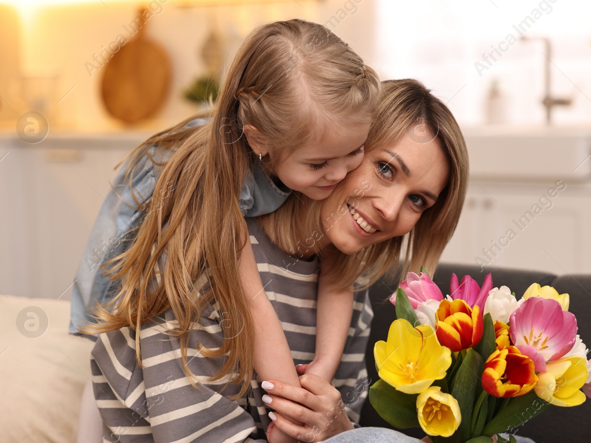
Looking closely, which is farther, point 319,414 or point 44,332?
point 44,332

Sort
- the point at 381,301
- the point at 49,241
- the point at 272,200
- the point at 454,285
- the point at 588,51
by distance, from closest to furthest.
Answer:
the point at 454,285 → the point at 272,200 → the point at 381,301 → the point at 588,51 → the point at 49,241

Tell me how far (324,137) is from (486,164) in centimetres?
188

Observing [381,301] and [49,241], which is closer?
[381,301]

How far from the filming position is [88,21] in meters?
4.33

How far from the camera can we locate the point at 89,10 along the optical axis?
14.2ft

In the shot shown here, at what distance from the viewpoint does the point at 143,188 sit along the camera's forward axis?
52.6 inches

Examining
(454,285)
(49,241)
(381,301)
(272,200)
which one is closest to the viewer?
(454,285)

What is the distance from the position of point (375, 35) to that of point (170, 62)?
1.23 metres

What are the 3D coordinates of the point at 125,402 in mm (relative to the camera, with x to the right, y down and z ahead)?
(-266, 285, 1155)

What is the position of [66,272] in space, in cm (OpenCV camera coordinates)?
(-122, 27, 395)

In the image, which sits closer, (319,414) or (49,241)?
(319,414)

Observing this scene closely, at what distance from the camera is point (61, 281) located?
399 centimetres

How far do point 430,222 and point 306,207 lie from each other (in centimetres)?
24

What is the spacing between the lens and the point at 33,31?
4.55 m

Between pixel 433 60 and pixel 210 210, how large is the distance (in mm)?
2630

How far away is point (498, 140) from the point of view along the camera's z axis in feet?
9.22

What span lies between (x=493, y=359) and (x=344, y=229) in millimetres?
395

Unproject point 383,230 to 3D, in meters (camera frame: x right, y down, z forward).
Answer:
(0.15, 0.01, 1.21)

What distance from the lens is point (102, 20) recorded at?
4277mm

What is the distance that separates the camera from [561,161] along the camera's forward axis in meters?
2.69

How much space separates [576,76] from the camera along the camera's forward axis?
3.31m

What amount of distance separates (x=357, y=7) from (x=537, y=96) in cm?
97
